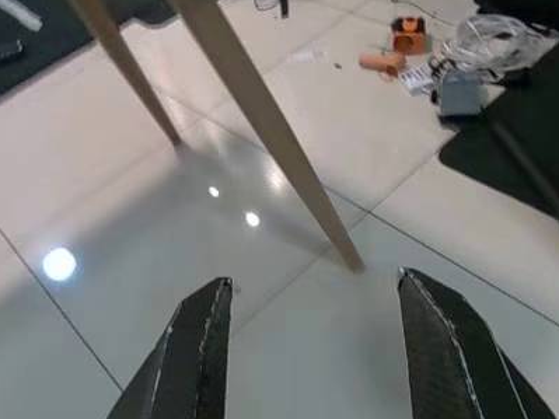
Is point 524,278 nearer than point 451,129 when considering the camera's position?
Yes

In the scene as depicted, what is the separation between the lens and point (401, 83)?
140.4cm

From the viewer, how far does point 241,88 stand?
76.9 cm

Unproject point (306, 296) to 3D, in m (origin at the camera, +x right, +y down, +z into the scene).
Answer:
(0.048, 0.158, 1.046)

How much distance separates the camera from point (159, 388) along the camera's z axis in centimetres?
7.6

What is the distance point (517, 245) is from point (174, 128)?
0.804 m

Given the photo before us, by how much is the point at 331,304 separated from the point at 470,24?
0.873 meters

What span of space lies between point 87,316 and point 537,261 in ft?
2.747

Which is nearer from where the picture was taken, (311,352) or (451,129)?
(311,352)

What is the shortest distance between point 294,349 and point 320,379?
0.070 meters

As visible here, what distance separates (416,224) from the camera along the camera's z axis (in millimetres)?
1108

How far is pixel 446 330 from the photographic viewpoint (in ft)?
0.286

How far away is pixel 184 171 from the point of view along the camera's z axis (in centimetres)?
133.5

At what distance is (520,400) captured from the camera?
75 millimetres

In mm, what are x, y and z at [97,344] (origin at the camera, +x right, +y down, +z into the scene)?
(-339, 251, 1058)

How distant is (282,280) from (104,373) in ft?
1.187

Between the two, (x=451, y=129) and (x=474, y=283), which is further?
(x=451, y=129)

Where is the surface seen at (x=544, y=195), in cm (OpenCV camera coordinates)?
(48.6, -2.5, 106.1)

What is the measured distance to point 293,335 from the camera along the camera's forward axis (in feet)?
3.271

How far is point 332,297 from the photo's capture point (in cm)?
103.3

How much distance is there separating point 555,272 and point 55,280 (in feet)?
3.147
